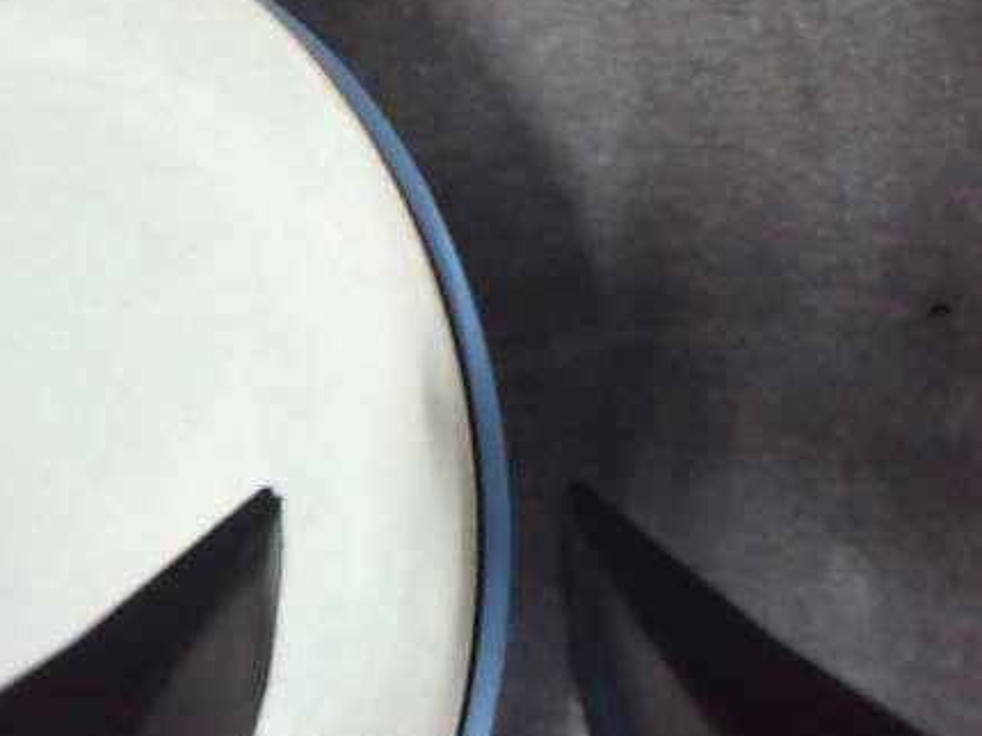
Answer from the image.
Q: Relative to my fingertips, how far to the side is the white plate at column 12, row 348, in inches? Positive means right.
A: -2.9
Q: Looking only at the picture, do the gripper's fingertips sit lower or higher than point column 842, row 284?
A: lower
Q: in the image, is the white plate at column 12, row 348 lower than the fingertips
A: no
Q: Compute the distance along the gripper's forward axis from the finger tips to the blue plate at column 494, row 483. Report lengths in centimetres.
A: 0.8
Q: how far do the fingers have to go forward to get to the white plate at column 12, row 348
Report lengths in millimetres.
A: 62
